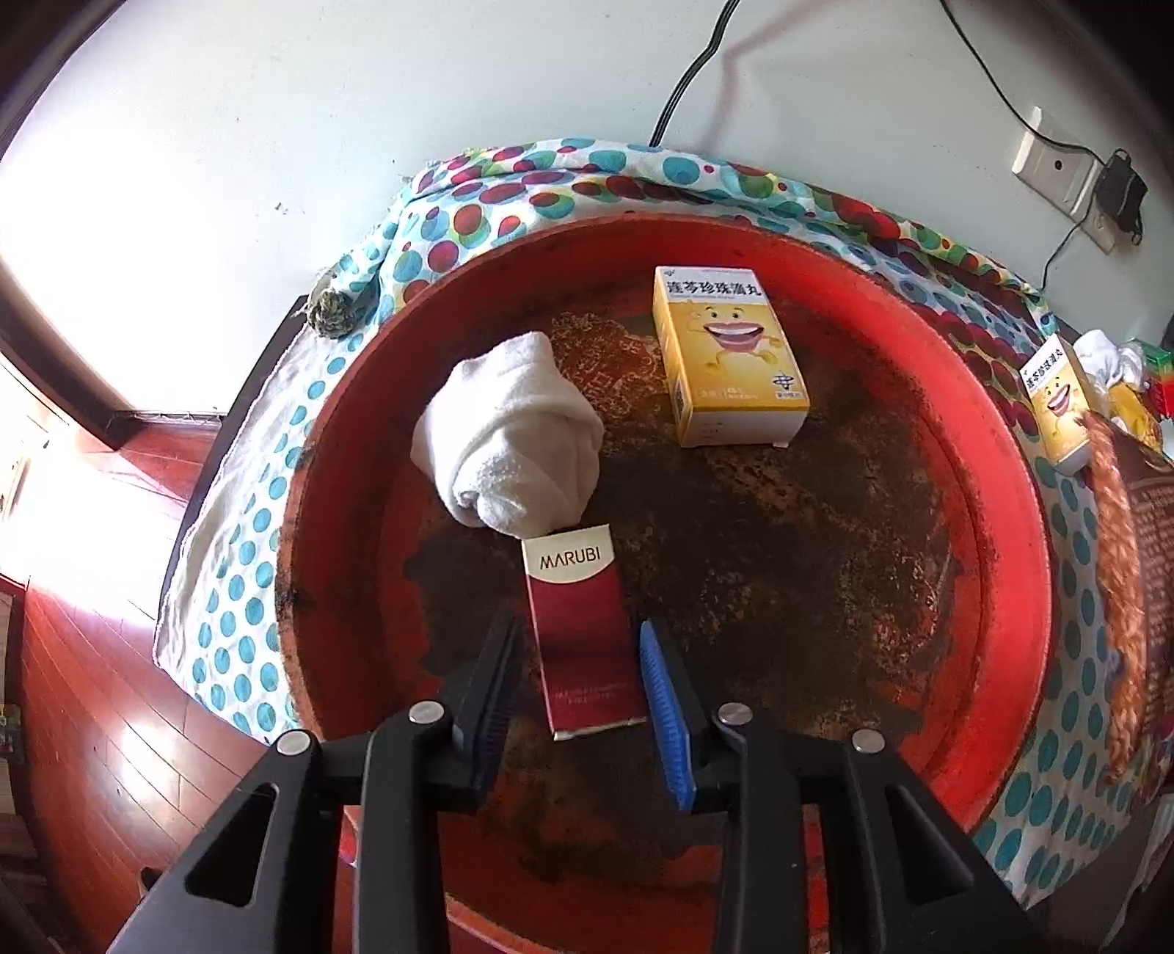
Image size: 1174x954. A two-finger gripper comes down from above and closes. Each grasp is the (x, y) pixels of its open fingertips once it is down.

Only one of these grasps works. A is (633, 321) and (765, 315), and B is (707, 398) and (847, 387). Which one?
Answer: A

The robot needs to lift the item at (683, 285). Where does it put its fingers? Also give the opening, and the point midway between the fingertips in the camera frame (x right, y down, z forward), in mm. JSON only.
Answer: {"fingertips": [[652, 424], [809, 432]], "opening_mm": 72, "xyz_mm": [66, -34, 181]}

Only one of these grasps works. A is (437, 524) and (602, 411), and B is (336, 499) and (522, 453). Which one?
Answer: A

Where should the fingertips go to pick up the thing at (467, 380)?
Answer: [[404, 486], [622, 414]]

